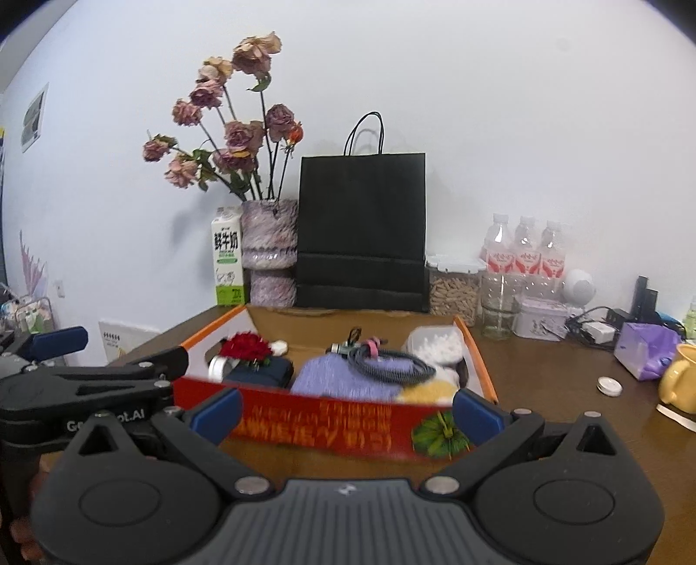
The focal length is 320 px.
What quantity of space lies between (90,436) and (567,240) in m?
0.80

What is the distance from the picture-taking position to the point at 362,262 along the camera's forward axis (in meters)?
0.62

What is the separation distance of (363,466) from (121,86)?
1.36 meters

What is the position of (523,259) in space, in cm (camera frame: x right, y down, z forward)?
(35.9, -11.2, 59.4)

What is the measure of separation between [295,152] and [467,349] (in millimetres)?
597

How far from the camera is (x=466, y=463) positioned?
0.06 meters

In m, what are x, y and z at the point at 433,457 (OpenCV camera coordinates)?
(0.076, 0.130, 0.265)

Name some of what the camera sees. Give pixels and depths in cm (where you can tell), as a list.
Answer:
- black paper bag (362,234): 60.6 cm
- small round lid (609,386): 34.6 cm
- dark case (265,373): 36.0 cm
- yellow mug (680,380)
- coiled black cable (388,363)
- purple pack (646,350)

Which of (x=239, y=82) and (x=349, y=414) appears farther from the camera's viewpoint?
(x=239, y=82)

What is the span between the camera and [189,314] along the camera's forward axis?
0.92 m

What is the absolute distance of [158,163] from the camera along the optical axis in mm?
789

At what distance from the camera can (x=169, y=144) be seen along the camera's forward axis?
1.879 ft

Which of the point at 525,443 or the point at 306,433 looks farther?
the point at 306,433

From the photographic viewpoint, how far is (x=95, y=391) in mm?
102

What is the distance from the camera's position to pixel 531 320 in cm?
54.3

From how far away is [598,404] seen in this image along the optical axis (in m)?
0.33

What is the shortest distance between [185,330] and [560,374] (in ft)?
2.20

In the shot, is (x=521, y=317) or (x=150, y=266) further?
(x=150, y=266)
